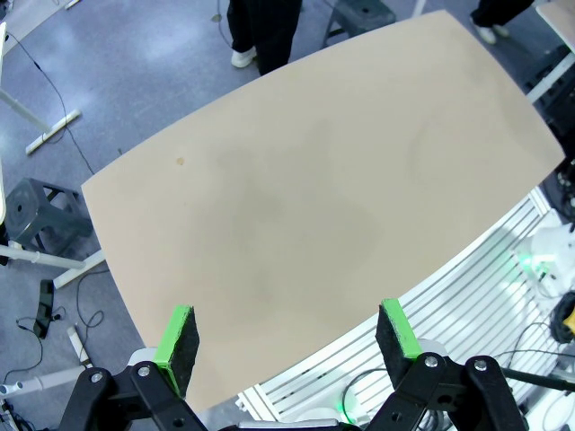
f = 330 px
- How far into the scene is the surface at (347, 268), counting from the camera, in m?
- 0.640m
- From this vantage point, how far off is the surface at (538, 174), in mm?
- 680mm
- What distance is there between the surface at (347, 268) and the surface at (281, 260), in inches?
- 5.2in
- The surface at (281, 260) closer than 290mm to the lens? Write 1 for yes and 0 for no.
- 0
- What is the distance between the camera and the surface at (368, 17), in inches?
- 54.0in
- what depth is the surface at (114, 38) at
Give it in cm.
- 191.3cm
